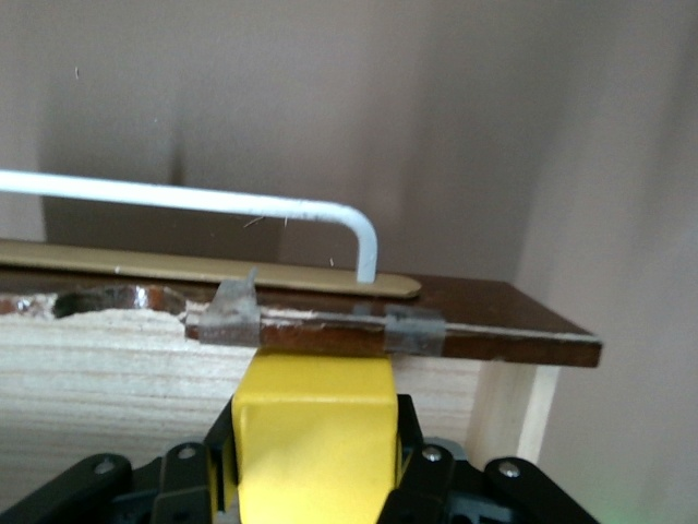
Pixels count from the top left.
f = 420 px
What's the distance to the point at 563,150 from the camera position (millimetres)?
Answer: 309 mm
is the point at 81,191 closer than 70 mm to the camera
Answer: No
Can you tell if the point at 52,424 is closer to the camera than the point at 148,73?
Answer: Yes
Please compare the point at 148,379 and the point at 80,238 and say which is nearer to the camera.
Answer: The point at 148,379
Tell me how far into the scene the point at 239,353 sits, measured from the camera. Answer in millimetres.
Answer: 216 mm
